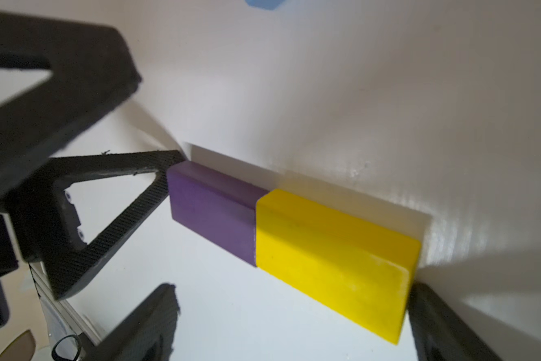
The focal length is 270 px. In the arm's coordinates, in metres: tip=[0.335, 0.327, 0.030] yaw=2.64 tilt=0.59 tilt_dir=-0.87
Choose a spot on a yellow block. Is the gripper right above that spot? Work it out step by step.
Yellow block: pixel (347, 260)
Going straight down, the gripper lands at: (302, 290)
Offset right in the image ≈ 0.016 m
Offset up in the image ≈ 0.018 m
Image right, in the arm's axes = (cos(yaw), sin(yaw)) = (cos(2.64), sin(2.64)) = (-0.877, 0.481)
Image up, in the arm's axes = (-sin(yaw), cos(yaw)) = (-0.481, -0.877)
Move = offset right * image right + offset up * image up = 0.016 * (-0.877, 0.481) + 0.018 * (-0.481, -0.877) = (-0.023, -0.008) m
Goal = tip + move = (0.335, 0.327) + (-0.023, -0.008) = (0.312, 0.319) m
Distance to move = sqrt((-0.023)^2 + (-0.008)^2) = 0.024 m
Lined up (within 0.02 m)? 0.024 >= 0.02, so no
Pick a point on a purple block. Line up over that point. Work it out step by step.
Purple block: pixel (211, 199)
Going straight down, the gripper lands at: (302, 290)
Offset right in the image ≈ -0.046 m
Offset up in the image ≈ 0.022 m
Image right, in the arm's axes = (cos(yaw), sin(yaw)) = (cos(2.64), sin(2.64)) = (-0.877, 0.481)
Image up, in the arm's axes = (-sin(yaw), cos(yaw)) = (-0.481, -0.877)
Move = offset right * image right + offset up * image up = -0.046 * (-0.877, 0.481) + 0.022 * (-0.481, -0.877) = (0.030, -0.041) m
Goal = tip + move = (0.335, 0.327) + (0.030, -0.041) = (0.365, 0.286) m
Distance to move = sqrt(0.030^2 + (-0.041)^2) = 0.051 m
Lined up already (within 0.02 m)? 0.051 >= 0.02, so no
